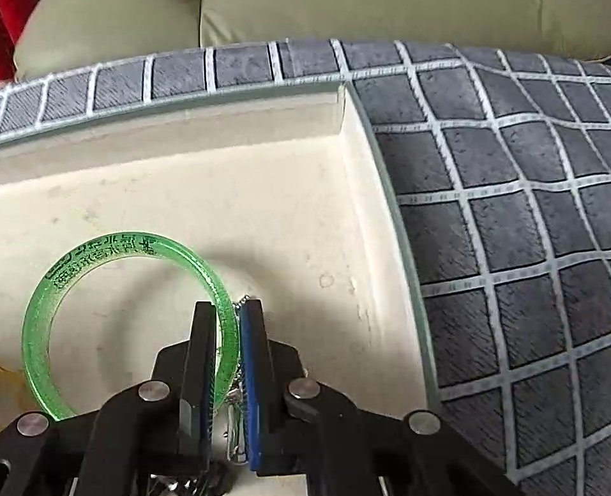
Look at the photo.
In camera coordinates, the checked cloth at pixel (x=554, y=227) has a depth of 17 cm.
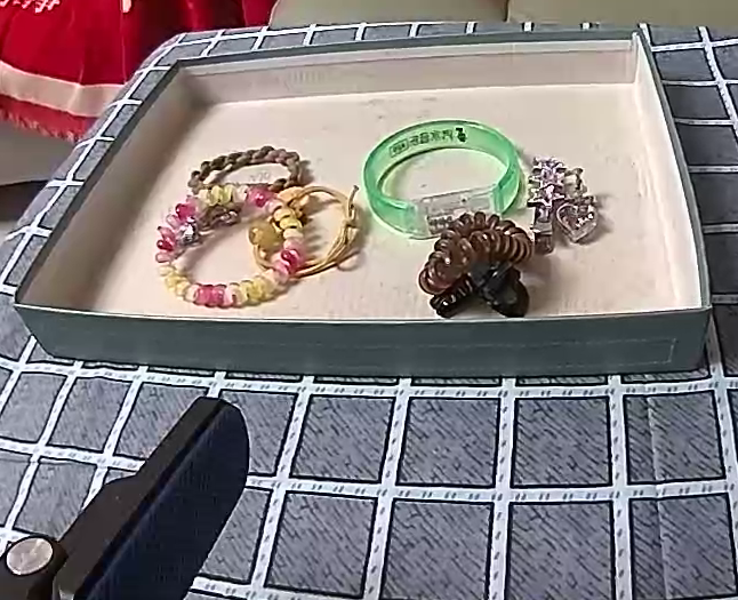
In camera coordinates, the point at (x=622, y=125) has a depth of 35 cm.
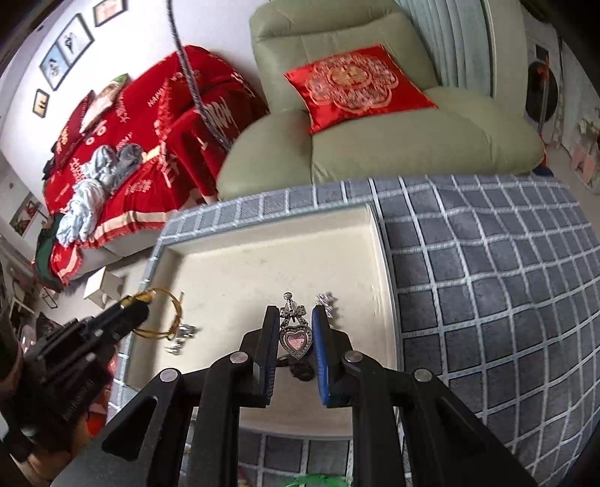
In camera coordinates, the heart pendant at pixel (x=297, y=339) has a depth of 12 cm.
